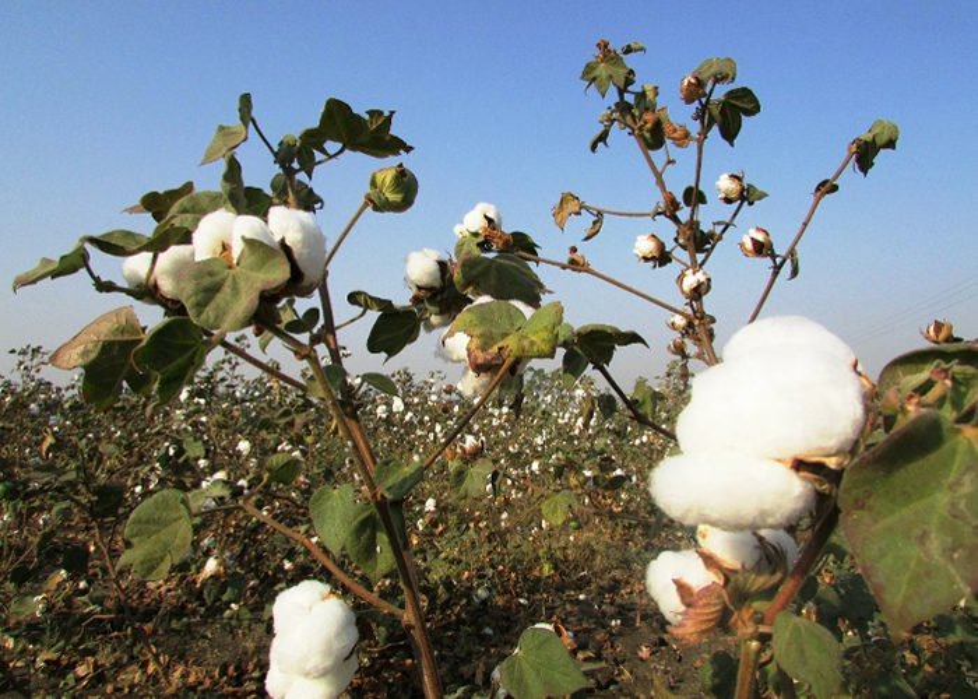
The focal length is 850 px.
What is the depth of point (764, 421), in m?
0.372
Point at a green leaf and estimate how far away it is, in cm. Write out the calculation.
Location: (232, 285)
Edge pixels: (187, 311), (285, 257)
Size in pixels = √((285 - 187)² + (311 - 257)²) = 112 px
Real size ≈ 6.5 cm
Depth = focal length × real size / size in pixels = 850 × 6.5 / 112 = 49.3 cm
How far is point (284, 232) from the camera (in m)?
0.533
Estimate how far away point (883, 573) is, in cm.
32.0
